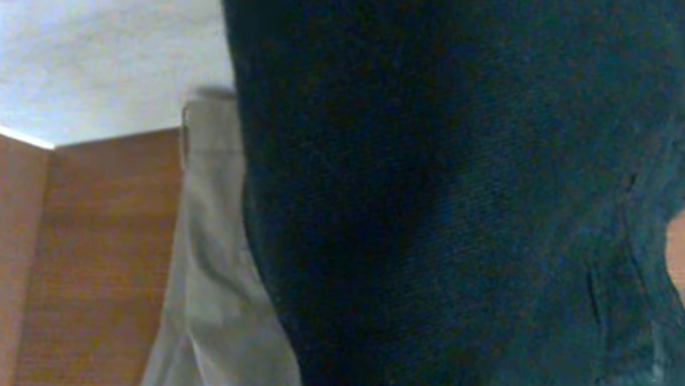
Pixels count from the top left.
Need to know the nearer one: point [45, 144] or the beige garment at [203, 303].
the beige garment at [203, 303]
